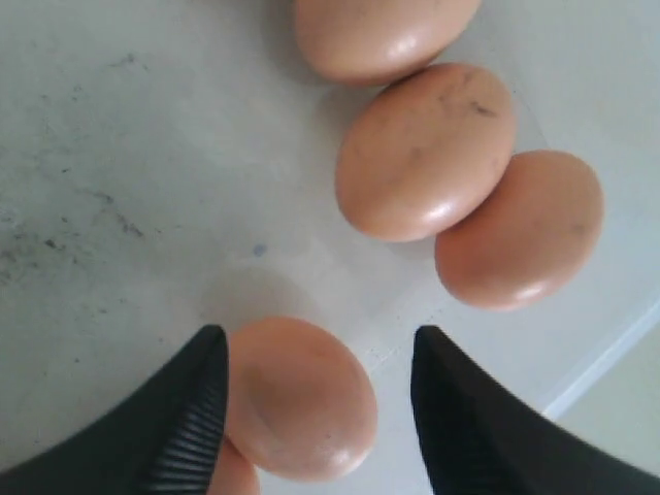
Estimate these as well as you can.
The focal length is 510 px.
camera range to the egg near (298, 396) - 133 mm
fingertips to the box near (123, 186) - 81 mm
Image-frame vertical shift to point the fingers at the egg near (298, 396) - down
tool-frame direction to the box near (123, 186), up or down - up
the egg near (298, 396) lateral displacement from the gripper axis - left: 7 mm
